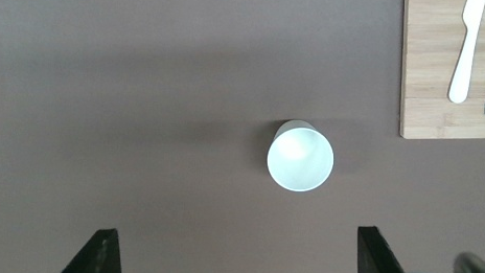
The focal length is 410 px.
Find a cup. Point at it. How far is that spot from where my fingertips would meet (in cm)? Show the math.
Where the fingertips would meet: pixel (237, 233), depth ≈ 16.4 cm
Cup: pixel (300, 157), depth ≈ 52.9 cm
Forward = object depth - fingertip depth = 52.9 - 16.4 = 36.5 cm
Right of the fingertips ≈ 5.8 cm
Down from the fingertips ≈ 3.3 cm
Total distance = √(forward² + right² + down²) = √(36.5² + 5.8² + 3.3²) = 37.1 cm
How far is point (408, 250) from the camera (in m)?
0.570
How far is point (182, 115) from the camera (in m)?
0.545
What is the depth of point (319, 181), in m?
0.475
